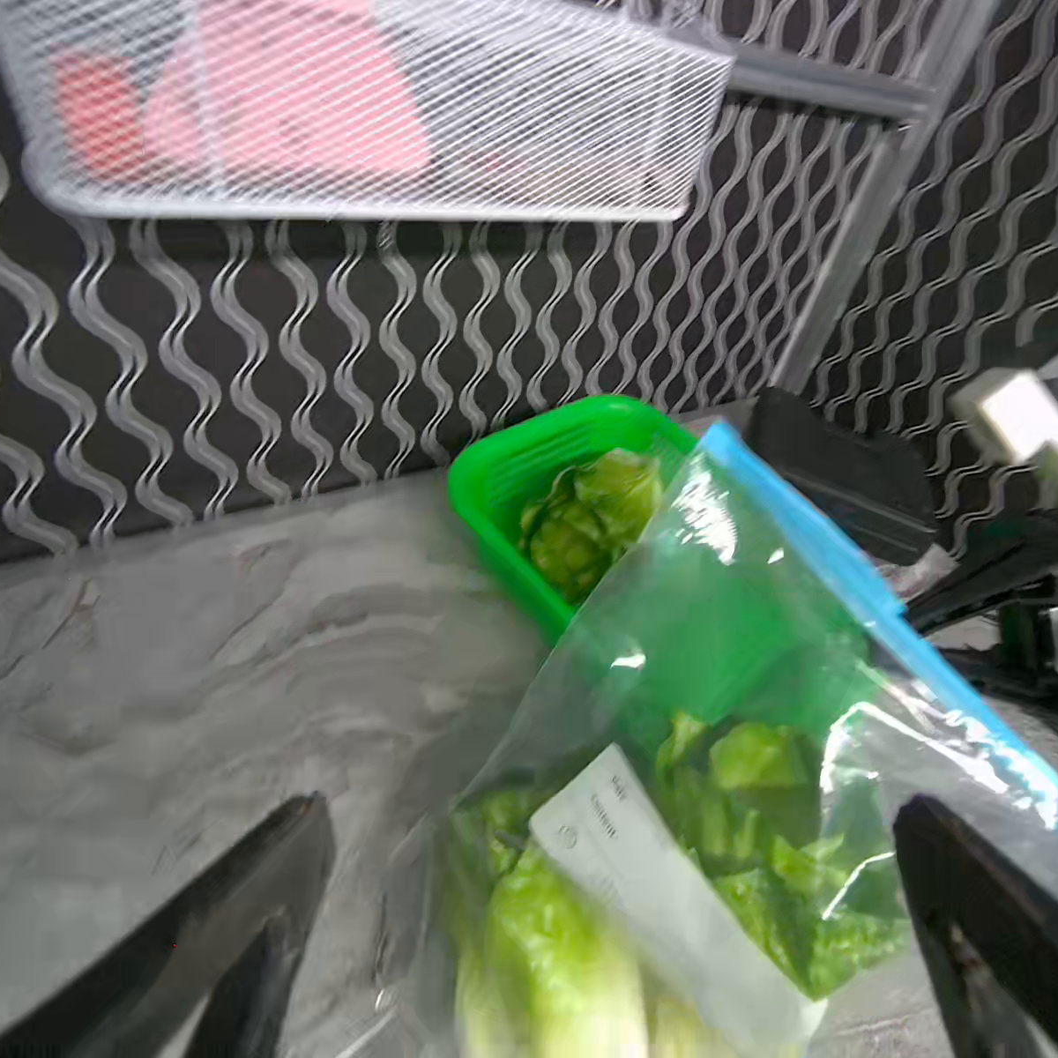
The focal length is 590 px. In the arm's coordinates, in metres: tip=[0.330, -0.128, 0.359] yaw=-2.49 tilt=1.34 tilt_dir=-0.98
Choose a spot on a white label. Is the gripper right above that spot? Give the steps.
White label: pixel (635, 861)
Where the gripper would land: below the image
Offset right in the image ~ 0.049 m
Offset up in the image ~ 0.057 m
Image right, in the arm's axes = (cos(yaw), sin(yaw)) = (cos(-2.49), sin(-2.49)) = (-0.795, -0.606)
Image up, in the arm's axes = (-sin(yaw), cos(yaw)) = (0.606, -0.795)
Move = offset right * image right + offset up * image up = 0.049 * (-0.795, -0.606) + 0.057 * (0.606, -0.795) = (-0.004, -0.075) m
Goal = tip + move = (0.330, -0.128) + (-0.004, -0.075) = (0.326, -0.203) m
Length of the move = sqrt((-0.004)**2 + (-0.075)**2) = 0.075 m
Lined up (within 0.02 m)? 0.075 >= 0.02, so no
